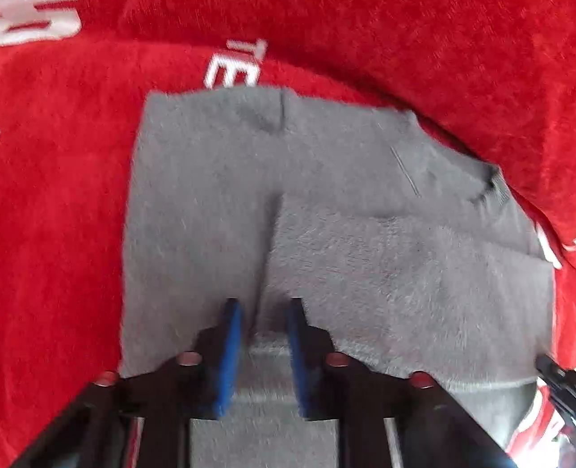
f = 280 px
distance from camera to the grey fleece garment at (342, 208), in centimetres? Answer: 15 centimetres
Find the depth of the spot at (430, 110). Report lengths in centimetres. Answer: 19 centimetres
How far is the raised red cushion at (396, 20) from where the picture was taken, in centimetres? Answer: 12 centimetres
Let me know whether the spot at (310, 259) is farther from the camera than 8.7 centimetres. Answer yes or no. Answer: yes
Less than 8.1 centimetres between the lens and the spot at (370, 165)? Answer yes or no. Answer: no
